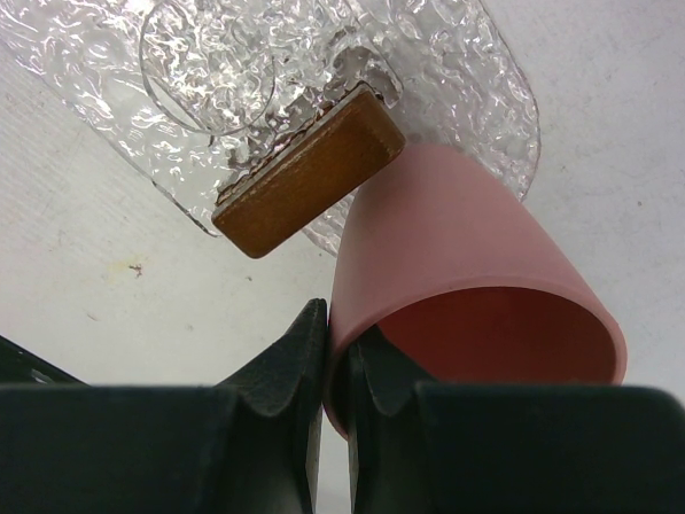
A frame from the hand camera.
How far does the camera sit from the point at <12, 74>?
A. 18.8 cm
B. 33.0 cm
A.
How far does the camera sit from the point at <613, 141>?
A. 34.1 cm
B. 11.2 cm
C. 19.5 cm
C.
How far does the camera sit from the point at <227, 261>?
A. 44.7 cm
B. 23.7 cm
B.
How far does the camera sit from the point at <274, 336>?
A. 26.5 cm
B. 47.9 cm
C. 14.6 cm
A.
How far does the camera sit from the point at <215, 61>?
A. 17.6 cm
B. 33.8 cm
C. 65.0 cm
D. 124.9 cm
A.
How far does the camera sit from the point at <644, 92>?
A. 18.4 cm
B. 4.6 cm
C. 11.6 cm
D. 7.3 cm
A.
